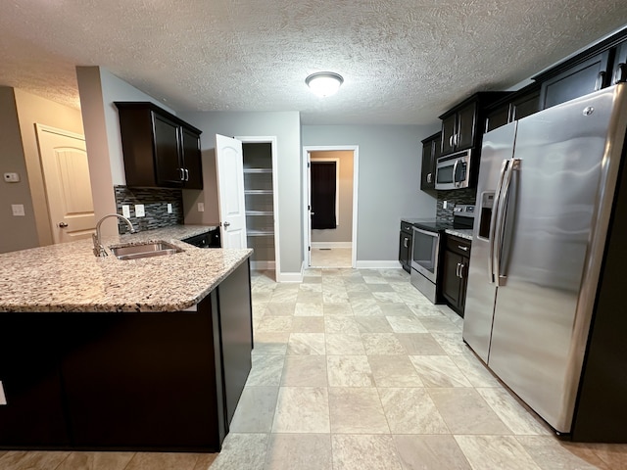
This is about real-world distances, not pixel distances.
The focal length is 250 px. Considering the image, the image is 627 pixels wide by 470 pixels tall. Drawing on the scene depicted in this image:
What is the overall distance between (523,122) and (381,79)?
54.2 inches

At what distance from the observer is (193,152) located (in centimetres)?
320

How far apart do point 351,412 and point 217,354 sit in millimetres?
869

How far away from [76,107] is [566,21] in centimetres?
497

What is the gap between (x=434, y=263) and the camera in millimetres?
2883

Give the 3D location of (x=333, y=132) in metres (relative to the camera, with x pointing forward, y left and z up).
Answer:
(3.98, -0.32, 1.65)

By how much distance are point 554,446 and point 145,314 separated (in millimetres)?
2074

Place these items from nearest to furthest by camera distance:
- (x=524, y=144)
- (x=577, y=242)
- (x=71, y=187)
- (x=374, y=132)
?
(x=577, y=242) → (x=524, y=144) → (x=71, y=187) → (x=374, y=132)

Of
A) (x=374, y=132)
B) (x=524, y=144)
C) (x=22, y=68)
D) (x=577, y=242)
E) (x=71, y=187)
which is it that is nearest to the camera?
(x=577, y=242)

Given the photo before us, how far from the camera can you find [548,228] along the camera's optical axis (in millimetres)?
1261

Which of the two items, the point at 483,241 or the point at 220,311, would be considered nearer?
the point at 220,311

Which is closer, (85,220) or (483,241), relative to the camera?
(483,241)

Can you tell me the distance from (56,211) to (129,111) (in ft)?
5.58

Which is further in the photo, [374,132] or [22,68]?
[374,132]

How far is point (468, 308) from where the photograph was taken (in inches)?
78.3

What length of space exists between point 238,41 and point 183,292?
1813mm

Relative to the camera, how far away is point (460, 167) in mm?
2807

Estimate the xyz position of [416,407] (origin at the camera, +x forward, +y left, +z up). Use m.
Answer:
(1.47, -0.61, -1.03)

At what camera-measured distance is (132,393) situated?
3.72ft

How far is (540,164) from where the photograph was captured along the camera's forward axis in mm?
1307

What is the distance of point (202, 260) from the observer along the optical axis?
4.56 ft

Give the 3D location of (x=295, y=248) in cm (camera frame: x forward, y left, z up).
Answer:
(362, 27, -19)

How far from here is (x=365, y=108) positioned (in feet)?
10.3
